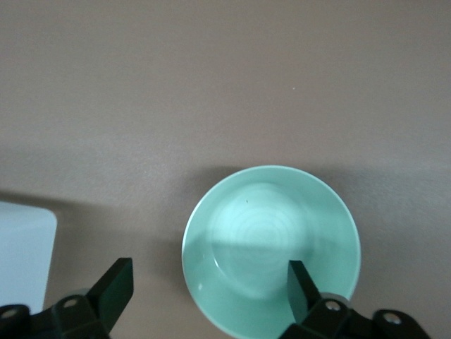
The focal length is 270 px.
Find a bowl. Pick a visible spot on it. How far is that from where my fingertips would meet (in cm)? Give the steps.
Where the fingertips would meet: at (210, 276), depth ≈ 16.4 cm
Bowl: at (268, 215), depth ≈ 22.8 cm
Forward = object depth − fingertip depth = 22.8 − 16.4 = 6.4 cm
Right of the fingertips ≈ 4.5 cm
Down from the fingertips ≈ -2.6 cm
Straight-line distance = √(forward² + right² + down²) = √(6.4² + 4.5² + (-2.6)²) = 8.2 cm
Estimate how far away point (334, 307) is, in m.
0.103
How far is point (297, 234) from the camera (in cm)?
22.8
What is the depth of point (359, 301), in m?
0.229
